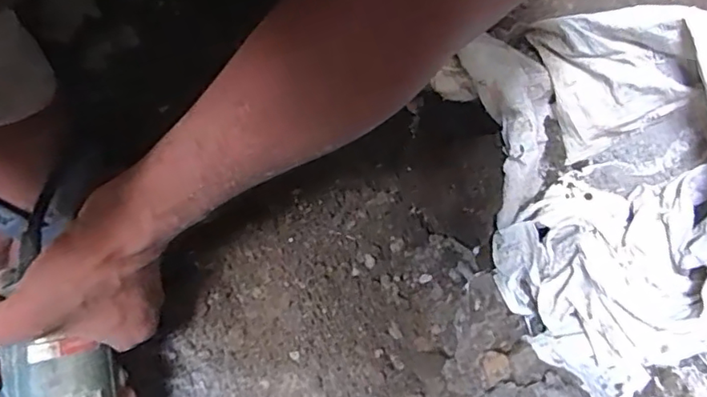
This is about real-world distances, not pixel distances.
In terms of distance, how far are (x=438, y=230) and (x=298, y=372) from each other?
0.518ft

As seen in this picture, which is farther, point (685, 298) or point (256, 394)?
point (256, 394)

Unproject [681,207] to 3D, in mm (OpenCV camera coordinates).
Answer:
(242, 8, 379)

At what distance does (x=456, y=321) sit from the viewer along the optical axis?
42.9 cm

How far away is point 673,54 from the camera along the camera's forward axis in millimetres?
353

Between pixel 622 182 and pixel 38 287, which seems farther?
pixel 622 182

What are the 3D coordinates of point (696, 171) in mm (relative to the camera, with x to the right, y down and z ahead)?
(252, -19, 377)

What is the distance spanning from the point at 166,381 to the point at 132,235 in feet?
0.658

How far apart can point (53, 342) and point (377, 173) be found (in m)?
0.241

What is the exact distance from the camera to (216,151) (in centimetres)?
28.9

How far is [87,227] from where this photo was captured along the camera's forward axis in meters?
0.353

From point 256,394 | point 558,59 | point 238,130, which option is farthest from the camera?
point 256,394

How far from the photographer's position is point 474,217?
0.427m

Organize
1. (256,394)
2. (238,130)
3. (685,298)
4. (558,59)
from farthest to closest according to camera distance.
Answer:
(256,394)
(558,59)
(685,298)
(238,130)

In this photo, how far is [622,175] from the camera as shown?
1.392 feet

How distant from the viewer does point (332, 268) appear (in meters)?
0.448

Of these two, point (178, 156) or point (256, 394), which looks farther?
point (256, 394)

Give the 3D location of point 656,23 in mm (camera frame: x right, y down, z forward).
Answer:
(197, -114, 331)

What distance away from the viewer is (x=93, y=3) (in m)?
0.567

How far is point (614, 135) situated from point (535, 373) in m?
0.193

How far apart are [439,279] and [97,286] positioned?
22.8 cm

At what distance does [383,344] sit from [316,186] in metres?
0.135

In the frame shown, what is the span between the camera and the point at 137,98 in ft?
1.715
